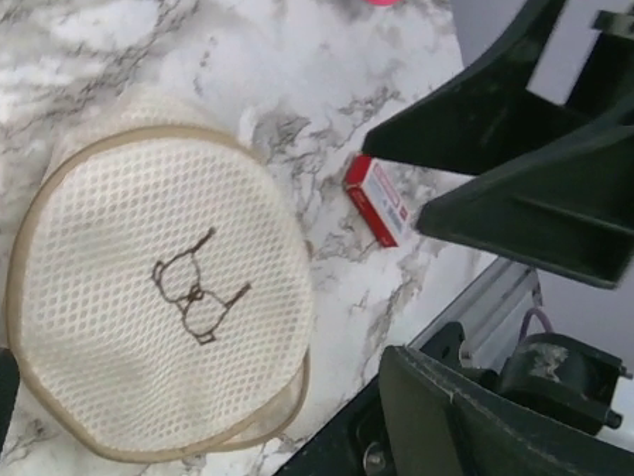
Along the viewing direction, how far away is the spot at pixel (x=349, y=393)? About 47.0 cm.
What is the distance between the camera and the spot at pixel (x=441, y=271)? About 60.8 cm.
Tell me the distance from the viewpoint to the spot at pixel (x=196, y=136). About 27.3 cm.
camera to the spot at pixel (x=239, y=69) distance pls About 40.6 cm.
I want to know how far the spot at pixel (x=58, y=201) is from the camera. About 23.0 cm.
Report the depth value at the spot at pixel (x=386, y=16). About 56.9 cm.
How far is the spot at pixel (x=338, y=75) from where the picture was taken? About 49.9 cm.
